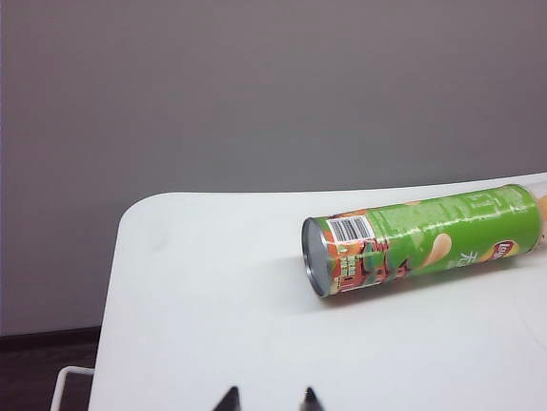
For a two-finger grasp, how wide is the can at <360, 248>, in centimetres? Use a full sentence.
In reality, the can at <360, 248> is 6.0 centimetres wide.

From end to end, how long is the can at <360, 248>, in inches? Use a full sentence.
A ruler laid along the can at <360, 248> would read about 8.2 inches.

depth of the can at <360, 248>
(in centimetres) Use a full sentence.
From the viewpoint of this photo, the can at <360, 248> is 32.9 centimetres away.

